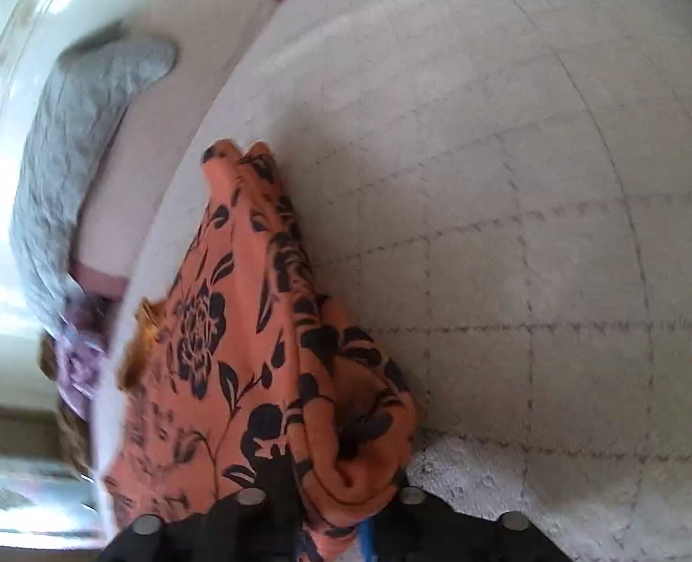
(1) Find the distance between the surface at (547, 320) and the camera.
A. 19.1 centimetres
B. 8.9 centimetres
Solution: B
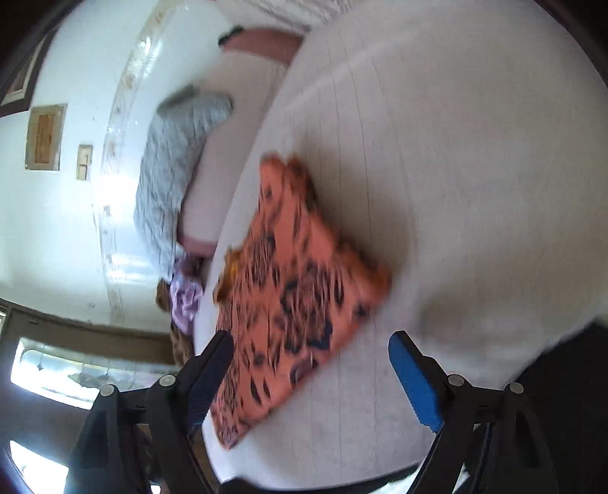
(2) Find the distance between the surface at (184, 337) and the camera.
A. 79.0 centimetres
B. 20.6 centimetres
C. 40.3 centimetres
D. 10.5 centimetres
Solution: A
